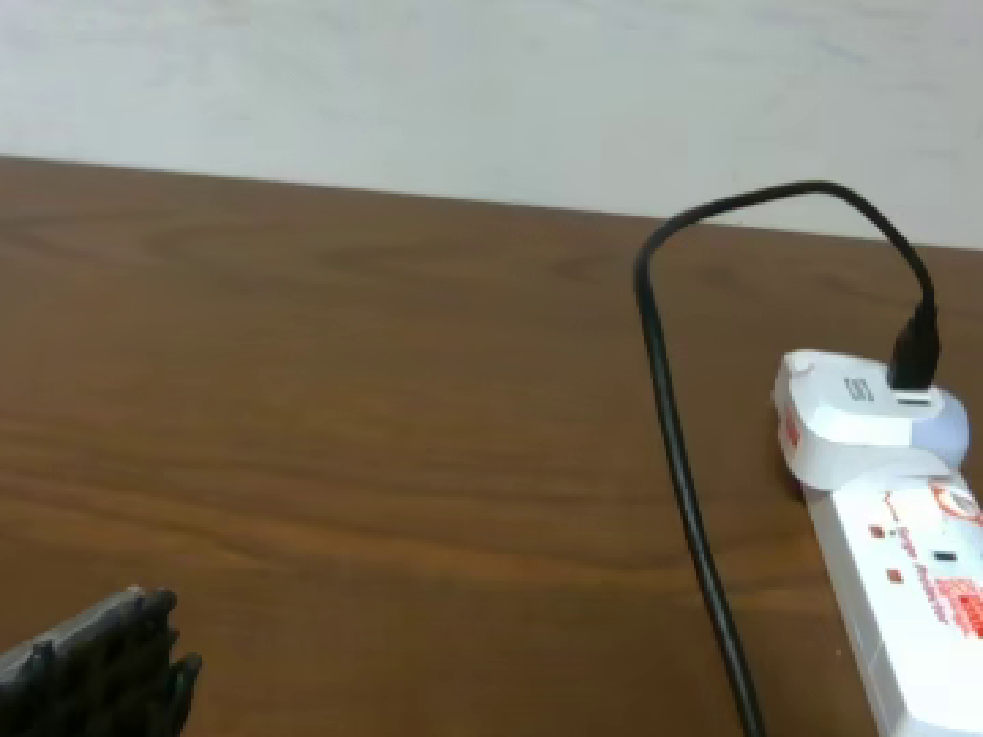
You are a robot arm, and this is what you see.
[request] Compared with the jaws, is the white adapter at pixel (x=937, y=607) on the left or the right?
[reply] right
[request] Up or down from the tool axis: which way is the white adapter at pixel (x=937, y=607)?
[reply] down
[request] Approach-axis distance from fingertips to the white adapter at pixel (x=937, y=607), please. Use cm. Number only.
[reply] 16.6
